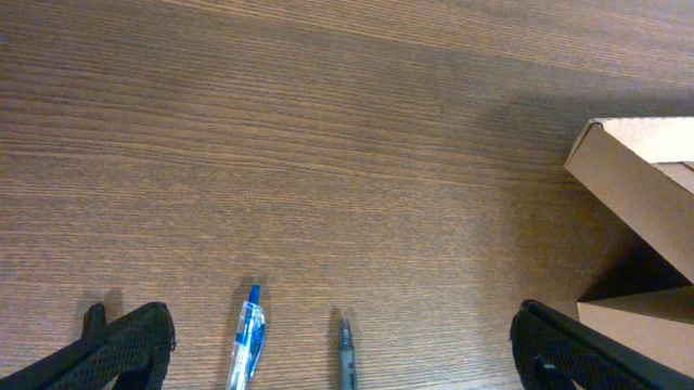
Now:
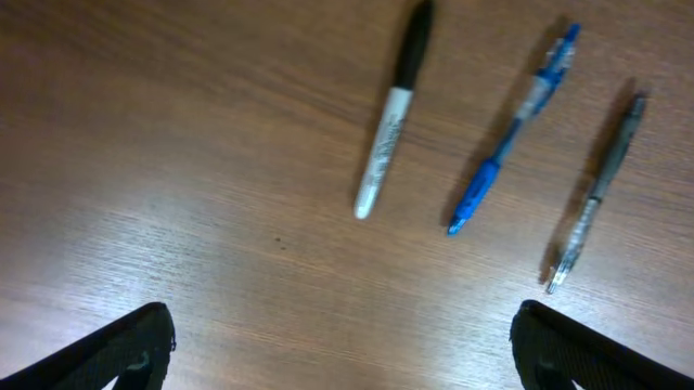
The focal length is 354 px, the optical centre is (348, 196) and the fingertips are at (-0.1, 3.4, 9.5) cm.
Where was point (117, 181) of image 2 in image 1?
out of view
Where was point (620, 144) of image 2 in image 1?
[346, 376]
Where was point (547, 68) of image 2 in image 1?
[242, 332]
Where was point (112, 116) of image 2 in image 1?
out of view
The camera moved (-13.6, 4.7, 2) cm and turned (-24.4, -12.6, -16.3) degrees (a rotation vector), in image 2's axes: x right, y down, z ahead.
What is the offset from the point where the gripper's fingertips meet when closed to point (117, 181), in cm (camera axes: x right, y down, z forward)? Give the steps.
In image 1: out of view, so can't triangulate
Estimated depth ≈ 24.2 cm
Right of the camera ≈ -16.0 cm
Down from the camera ≈ -1.0 cm
Offset = (right, down, depth) − fingertips = (-16.0, -1.0, 24.2) − (-0.1, 3.4, 9.5) = (-15.9, -4.4, 14.7) cm
If I closed now, would that point be between the fingertips? no
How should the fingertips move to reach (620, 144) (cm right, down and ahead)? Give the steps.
In image 1: (346, 376)
Lens distortion: small
With the camera's turn undone = (346, 376) rotated by (24.4, 12.6, 16.3) degrees = (395, 218)
Disparity in x = 395 − 620 = -225 px
Pixels from centre = 395 − 348 = 47 px
Depth = (focal length × move right − pixels from centre × move ahead) / disparity = (354 × (-13.6) − 47 × 2) / (-225) = (-4814.4 − 94) / (-225) = -4908.4 / (-225) = 21.8 cm
Right of the camera ≈ 17.0 cm
Down from the camera ≈ -3.2 cm
Offset = (right, down, depth) − fingertips = (17.0, -3.2, 21.8) − (-0.1, 3.4, 9.5) = (17.1, -6.6, 12.3) cm
If I closed now, would that point be between the fingertips? no
